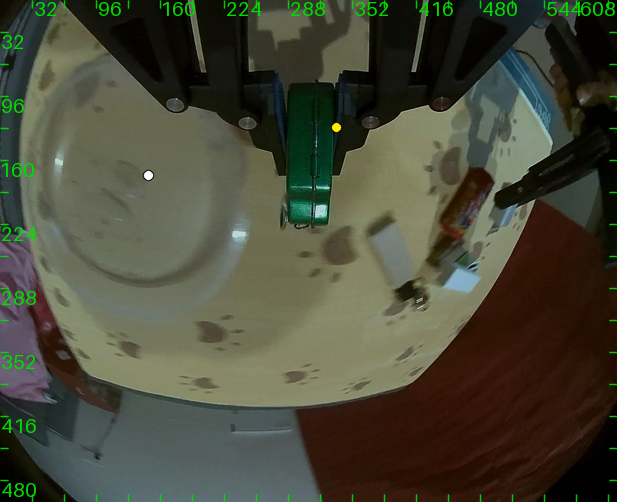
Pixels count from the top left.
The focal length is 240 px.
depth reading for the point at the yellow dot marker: 8.3 cm
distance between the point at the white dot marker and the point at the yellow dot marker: 15.9 cm
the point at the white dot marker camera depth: 15.8 cm
